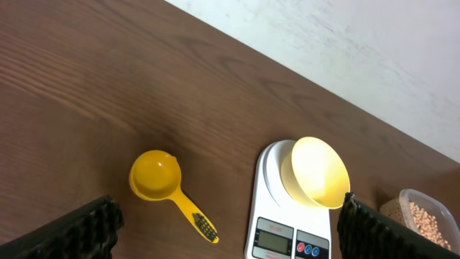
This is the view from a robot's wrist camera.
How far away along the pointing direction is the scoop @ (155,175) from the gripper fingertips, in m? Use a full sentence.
The remaining forward travel before the fingers are even with the scoop @ (155,175) is 0.184 m.

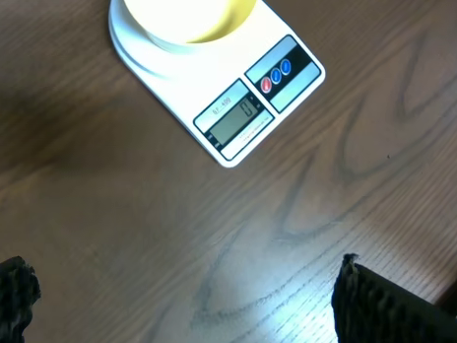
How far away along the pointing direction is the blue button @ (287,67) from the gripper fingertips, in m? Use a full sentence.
The remaining forward travel before the fingers are even with the blue button @ (287,67) is 0.272 m.

